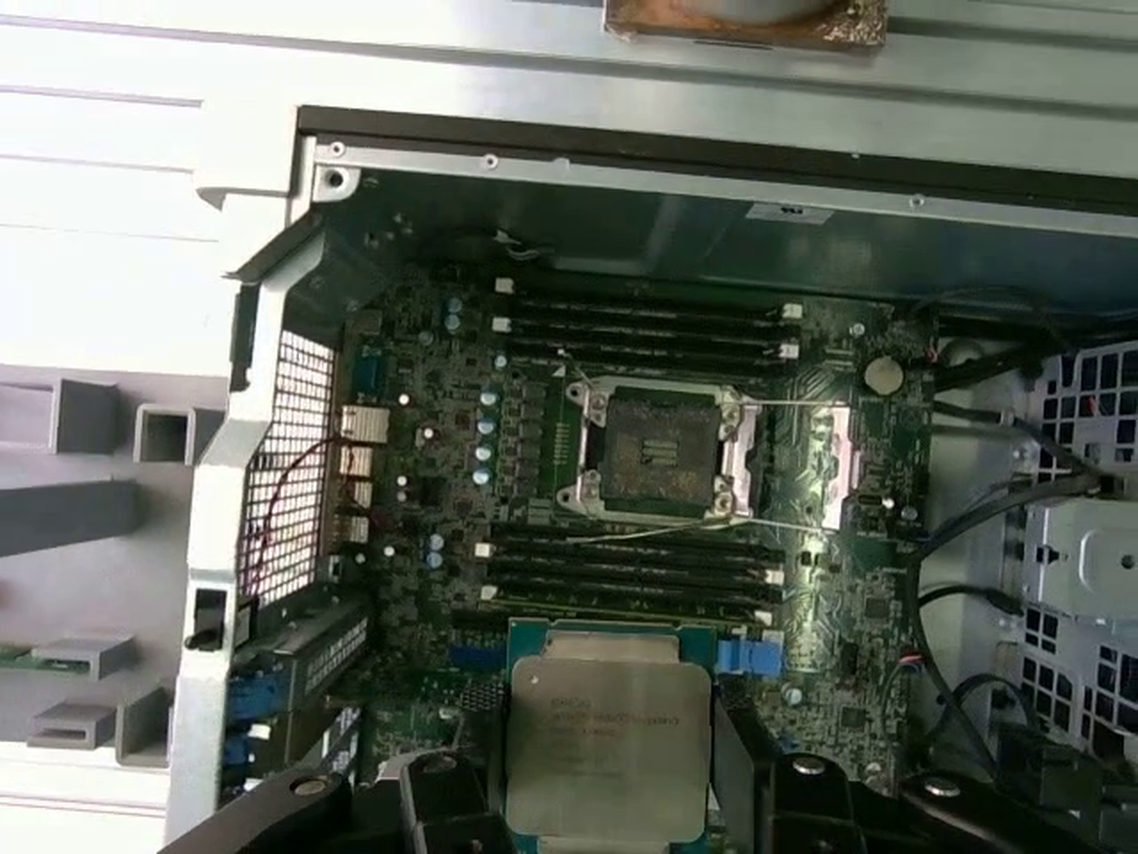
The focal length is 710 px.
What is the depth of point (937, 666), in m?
0.38
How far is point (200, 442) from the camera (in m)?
0.36
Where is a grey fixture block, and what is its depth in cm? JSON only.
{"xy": [68, 725], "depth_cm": 36.2}
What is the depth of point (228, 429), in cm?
23.4
